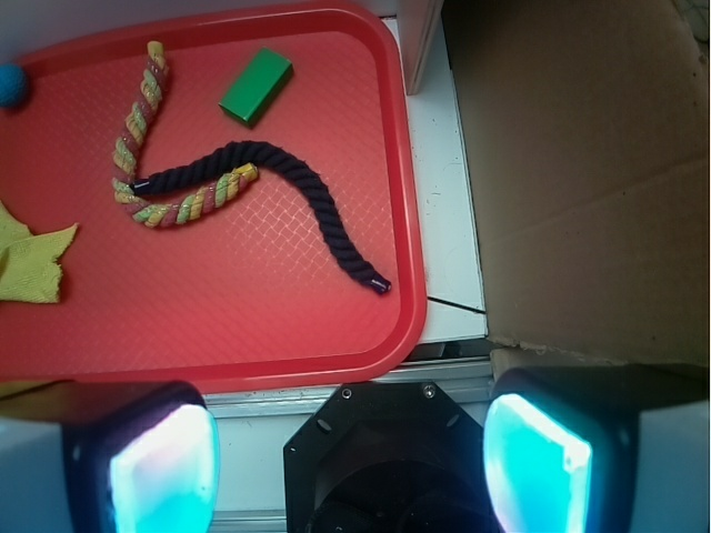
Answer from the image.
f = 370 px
| viewer distance to the spot at (422, 281) | 28.8 centimetres |
| the spot at (212, 93) observed depth | 30.6 centimetres |
| the spot at (407, 278) range from camera | 29.0 centimetres |
| line length the spot at (307, 104) to the spot at (422, 281) | 17.7 centimetres |
| depth of the spot at (291, 300) | 29.8 centimetres |
| depth at the spot at (307, 104) | 30.8 centimetres |
| camera-to-spot at (261, 418) distance | 29.7 centimetres |
| estimated depth of the spot at (61, 181) | 30.4 centimetres |
